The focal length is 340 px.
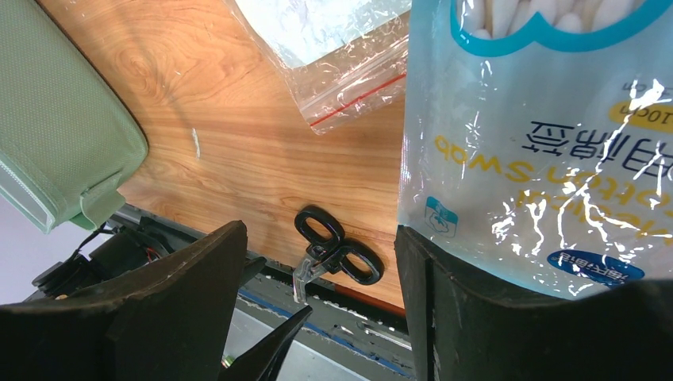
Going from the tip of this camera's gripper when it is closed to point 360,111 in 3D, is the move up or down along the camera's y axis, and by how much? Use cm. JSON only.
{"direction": "up", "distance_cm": 4.8}

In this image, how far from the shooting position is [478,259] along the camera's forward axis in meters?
0.138

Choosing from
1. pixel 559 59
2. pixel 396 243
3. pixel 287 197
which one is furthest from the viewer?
pixel 287 197

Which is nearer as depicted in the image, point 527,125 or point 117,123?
point 527,125

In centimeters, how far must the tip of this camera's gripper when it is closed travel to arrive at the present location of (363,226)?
4.0

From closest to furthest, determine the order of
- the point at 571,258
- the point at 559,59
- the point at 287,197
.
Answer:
1. the point at 559,59
2. the point at 571,258
3. the point at 287,197

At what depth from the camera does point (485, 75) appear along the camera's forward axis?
8.5 cm

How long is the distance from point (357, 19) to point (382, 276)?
0.145m

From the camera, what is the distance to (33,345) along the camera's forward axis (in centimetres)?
4.9

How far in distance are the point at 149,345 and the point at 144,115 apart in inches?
8.69

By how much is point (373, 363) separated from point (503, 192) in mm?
246

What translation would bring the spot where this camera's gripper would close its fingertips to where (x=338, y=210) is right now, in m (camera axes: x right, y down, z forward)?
(0.009, -0.006, 0.038)

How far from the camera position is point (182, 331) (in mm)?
88

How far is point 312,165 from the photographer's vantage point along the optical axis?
0.574 ft

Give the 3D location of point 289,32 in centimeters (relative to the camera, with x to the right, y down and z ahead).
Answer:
(-1.6, -5.6, 12.1)

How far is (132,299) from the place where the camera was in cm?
6.7

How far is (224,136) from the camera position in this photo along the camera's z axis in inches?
8.12

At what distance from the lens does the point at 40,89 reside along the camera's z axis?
22.2 centimetres

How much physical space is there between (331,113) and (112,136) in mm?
197

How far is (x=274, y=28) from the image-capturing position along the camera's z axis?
0.407 ft

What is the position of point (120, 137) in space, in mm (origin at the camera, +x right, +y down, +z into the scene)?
(-161, -38, 255)

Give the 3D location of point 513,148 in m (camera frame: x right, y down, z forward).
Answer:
(0.050, -0.011, 0.094)

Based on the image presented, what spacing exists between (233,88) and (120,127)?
0.137 meters

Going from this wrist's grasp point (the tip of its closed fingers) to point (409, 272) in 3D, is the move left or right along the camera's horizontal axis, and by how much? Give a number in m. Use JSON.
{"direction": "right", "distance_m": 0.033}

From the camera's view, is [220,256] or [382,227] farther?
[382,227]

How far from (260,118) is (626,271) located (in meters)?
0.158

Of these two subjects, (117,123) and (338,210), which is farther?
(117,123)
